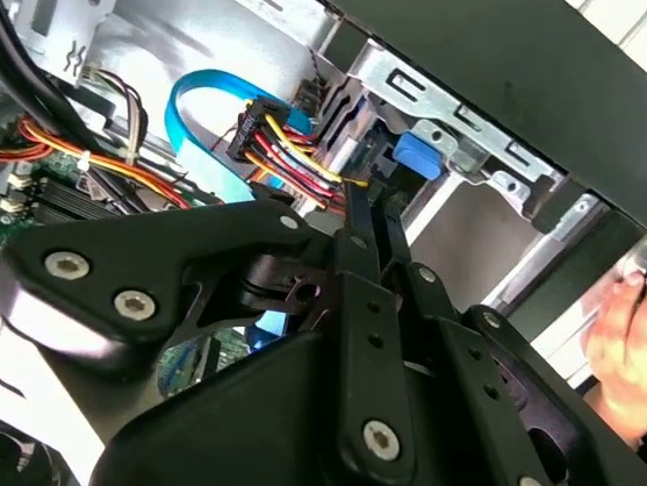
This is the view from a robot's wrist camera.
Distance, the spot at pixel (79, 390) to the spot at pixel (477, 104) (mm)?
126 mm
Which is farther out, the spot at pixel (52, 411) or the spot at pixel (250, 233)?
the spot at pixel (250, 233)
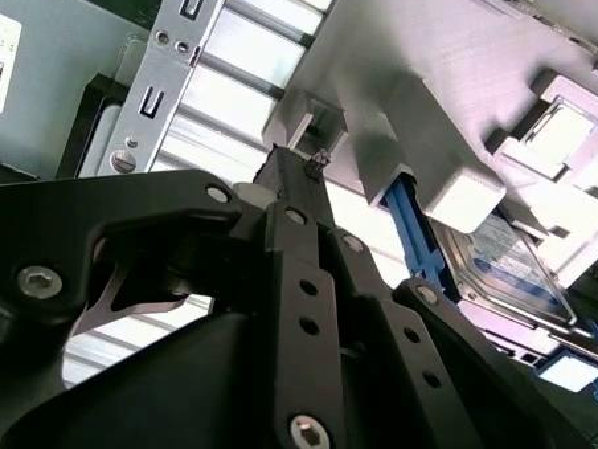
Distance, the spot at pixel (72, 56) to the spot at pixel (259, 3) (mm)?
172 mm
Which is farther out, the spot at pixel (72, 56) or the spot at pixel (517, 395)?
the spot at pixel (72, 56)
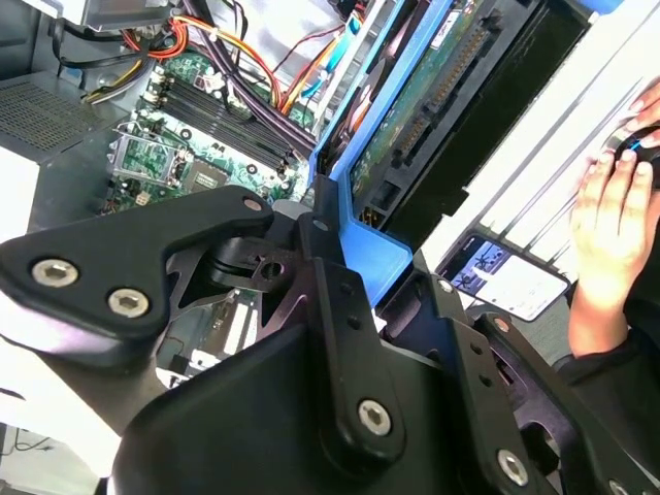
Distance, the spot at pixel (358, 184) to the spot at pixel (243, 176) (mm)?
316 mm
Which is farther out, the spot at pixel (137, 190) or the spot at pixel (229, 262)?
the spot at pixel (137, 190)
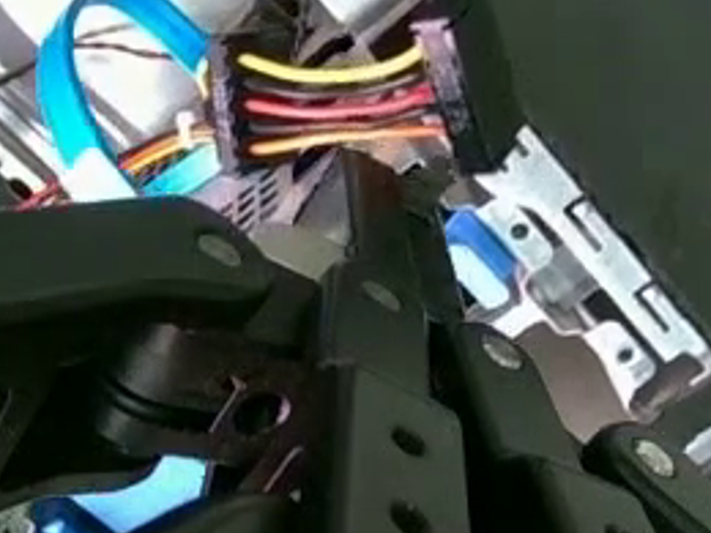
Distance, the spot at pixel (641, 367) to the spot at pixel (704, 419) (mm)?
15 mm
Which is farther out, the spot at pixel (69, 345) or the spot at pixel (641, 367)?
the spot at pixel (641, 367)
